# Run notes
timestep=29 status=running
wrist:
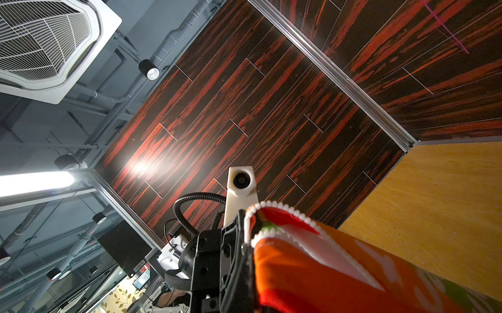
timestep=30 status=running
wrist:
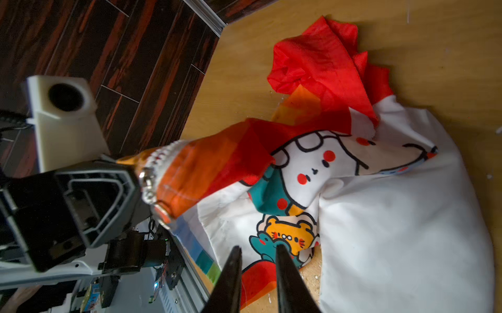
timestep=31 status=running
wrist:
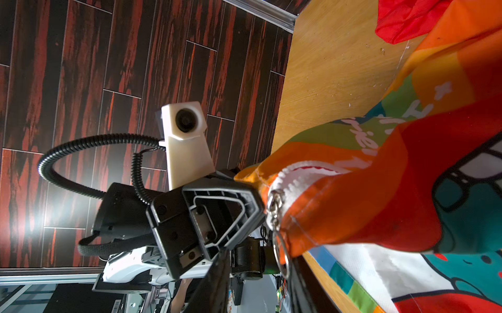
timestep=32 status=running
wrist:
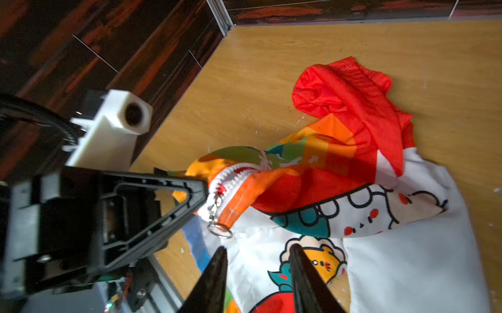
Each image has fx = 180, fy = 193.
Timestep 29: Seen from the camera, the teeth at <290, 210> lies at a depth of 111 millimetres.
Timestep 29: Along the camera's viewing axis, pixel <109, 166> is 806 millimetres out.
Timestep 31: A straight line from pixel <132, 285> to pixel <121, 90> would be 553 millimetres long.
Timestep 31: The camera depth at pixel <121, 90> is 597 millimetres.
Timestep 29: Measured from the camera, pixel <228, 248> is 162 millimetres away.
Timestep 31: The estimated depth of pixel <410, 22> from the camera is 241 millimetres.
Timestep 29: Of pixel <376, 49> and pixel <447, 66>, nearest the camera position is pixel <447, 66>.
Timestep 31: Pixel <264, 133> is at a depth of 770 millimetres.
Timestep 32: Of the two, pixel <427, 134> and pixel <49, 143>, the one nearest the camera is pixel <427, 134>.
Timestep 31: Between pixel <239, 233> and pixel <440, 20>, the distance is 301 millimetres.
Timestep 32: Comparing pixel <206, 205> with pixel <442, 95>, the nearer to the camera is pixel <206, 205>.
